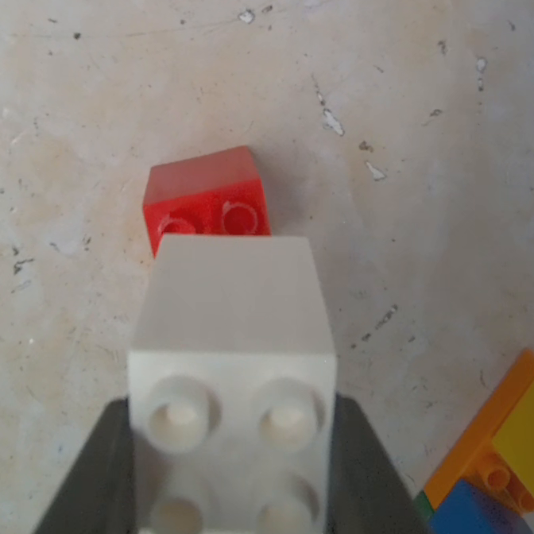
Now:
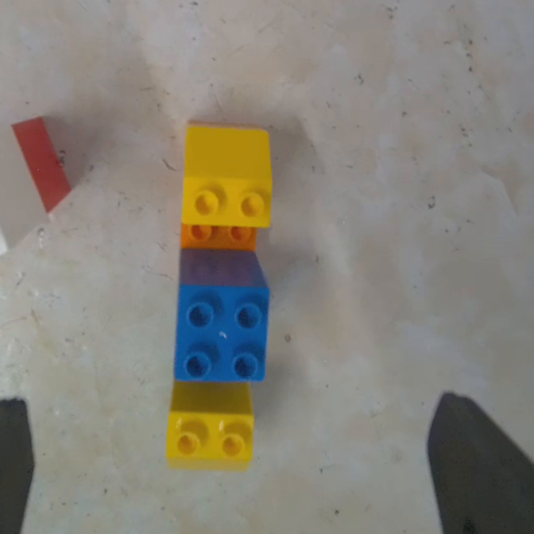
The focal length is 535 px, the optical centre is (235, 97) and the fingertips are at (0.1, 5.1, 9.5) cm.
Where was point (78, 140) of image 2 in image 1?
[414, 302]
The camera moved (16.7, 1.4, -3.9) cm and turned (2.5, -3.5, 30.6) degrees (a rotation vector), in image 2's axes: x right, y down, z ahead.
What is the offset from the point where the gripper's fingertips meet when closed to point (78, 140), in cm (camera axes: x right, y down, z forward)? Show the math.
Same point in image 1: (414, 302)
Lens distortion: small
With the camera's turn undone = (414, 302) rotated by (-2.5, 3.5, -30.6) degrees = (542, 200)
Parallax in x = 542 − 78 = 464 px
Pixels from centre = 542 − 235 = 307 px
Depth = (focal length × move right − pixels from centre × move ahead) / parallax = (535 × 16.7 − 307 × (-3.9)) / 464 = (8934.5 − (-1197.3)) / 464 = 10131.8 / 464 = 21.8 cm
Right of the camera ≈ -6.4 cm
Down from the camera ≈ 1.6 cm
Offset = (right, down, depth) − fingertips = (-6.4, 1.6, 21.8) − (0.1, 5.1, 9.5) = (-6.5, -3.5, 12.3) cm
Between the fingers? no
